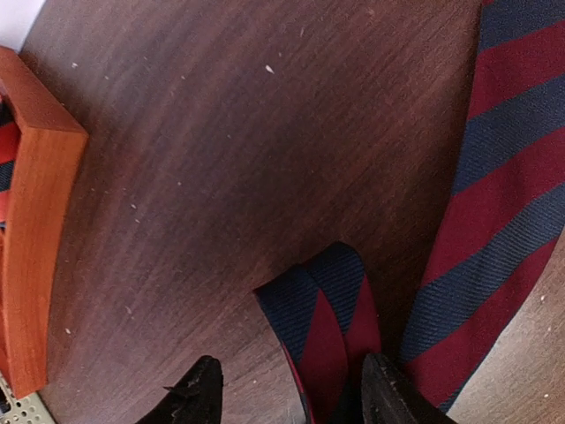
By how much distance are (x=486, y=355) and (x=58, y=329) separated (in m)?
0.33

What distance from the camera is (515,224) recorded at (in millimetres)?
91

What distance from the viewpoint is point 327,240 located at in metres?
0.12

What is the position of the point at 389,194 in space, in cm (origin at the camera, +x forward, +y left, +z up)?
(11.4, -4.1, 0.6)

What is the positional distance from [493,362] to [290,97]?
15.3 centimetres

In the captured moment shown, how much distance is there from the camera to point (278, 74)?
0.409 feet

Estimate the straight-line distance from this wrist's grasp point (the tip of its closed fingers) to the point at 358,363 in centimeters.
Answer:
2.6

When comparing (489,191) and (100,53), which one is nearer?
(489,191)

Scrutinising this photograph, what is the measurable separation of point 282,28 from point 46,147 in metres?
0.15

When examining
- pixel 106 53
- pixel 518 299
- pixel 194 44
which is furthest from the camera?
pixel 106 53

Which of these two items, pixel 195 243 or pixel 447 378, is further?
pixel 195 243

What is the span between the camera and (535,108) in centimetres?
8.3

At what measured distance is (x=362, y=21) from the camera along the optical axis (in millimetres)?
110

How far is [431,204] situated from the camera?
0.11m

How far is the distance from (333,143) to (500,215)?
0.07 meters

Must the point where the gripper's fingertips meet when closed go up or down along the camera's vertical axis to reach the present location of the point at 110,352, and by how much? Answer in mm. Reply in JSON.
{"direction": "down", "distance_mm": 52}

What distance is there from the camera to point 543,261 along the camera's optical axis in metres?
0.09

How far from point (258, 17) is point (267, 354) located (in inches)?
6.56

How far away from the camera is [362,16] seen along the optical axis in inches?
4.33

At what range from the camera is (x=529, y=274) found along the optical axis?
9.0 cm

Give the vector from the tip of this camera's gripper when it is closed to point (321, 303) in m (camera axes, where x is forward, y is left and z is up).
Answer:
(0.006, -0.010, 0.023)

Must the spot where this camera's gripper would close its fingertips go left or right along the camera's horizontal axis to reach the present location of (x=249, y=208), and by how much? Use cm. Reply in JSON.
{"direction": "left", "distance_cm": 1.8}

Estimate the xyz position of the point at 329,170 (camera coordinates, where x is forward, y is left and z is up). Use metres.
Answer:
(0.121, -0.018, 0.016)

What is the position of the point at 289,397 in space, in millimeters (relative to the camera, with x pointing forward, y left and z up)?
(136, -1, -98)

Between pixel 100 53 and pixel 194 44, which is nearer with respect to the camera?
pixel 194 44

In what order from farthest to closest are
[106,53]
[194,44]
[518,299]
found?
[106,53], [194,44], [518,299]

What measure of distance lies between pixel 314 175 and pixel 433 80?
0.06 m
